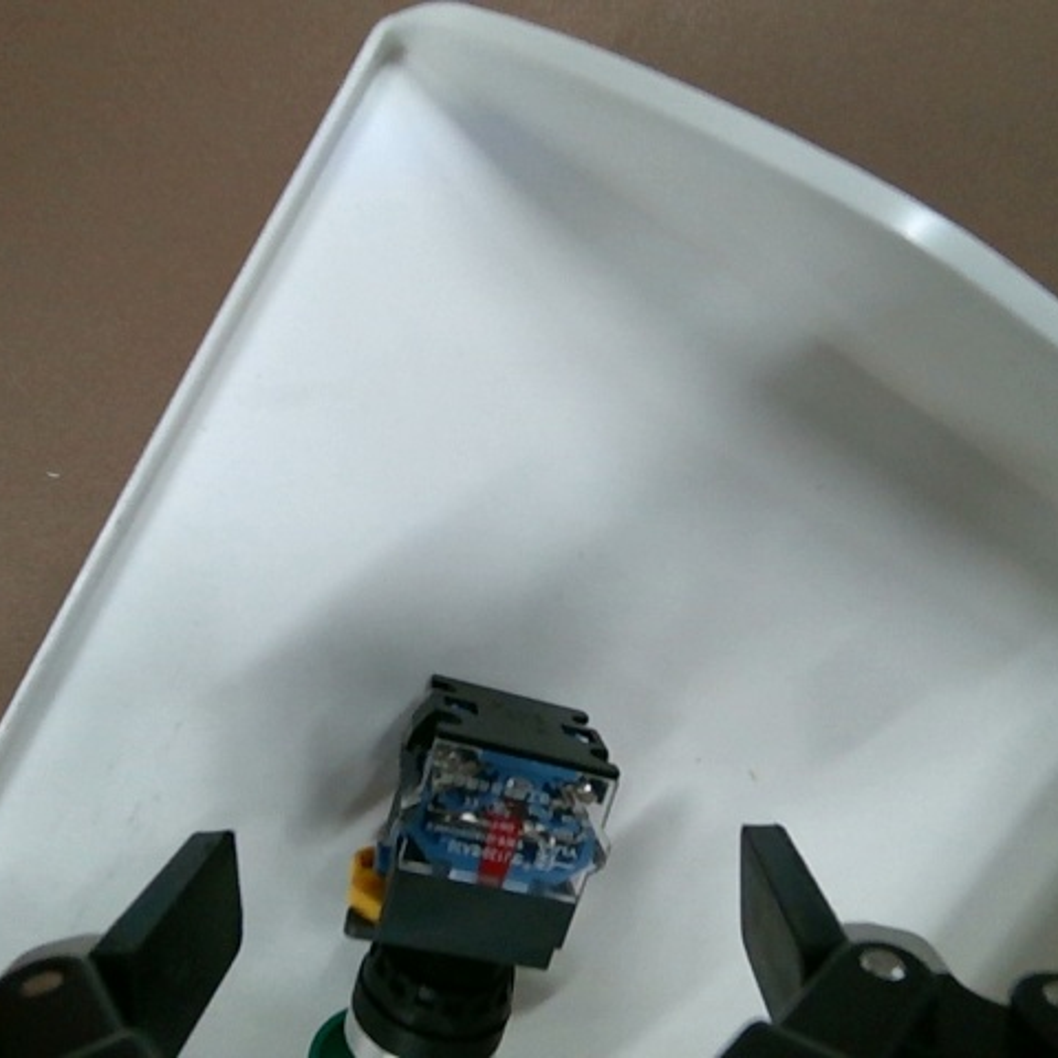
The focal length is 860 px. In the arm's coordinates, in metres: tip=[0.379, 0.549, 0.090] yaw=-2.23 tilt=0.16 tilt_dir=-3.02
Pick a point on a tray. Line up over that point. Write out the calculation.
Tray: at (596, 402)
Spot straight below the gripper: (488, 842)
Error right in the picture ≈ 0.023 m
Error up in the picture ≈ 0.083 m
Picture right, in the arm's axes = (cos(yaw), sin(yaw)) = (cos(-2.23), sin(-2.23)) = (-0.612, -0.790)
Picture up, in the arm's axes = (-sin(yaw), cos(yaw)) = (0.790, -0.612)
Move = error right × picture right + error up × picture up = 0.023 × (-0.612, -0.790) + 0.083 × (0.790, -0.612) = (0.051, -0.069) m
New position = tip + move = (0.379, 0.549) + (0.051, -0.069) = (0.430, 0.480) m
Length of the move = √(0.051² + (-0.069)²) = 0.086 m
Lined up to begin with (within 0.02 m)? 0.086 ≥ 0.02, so no
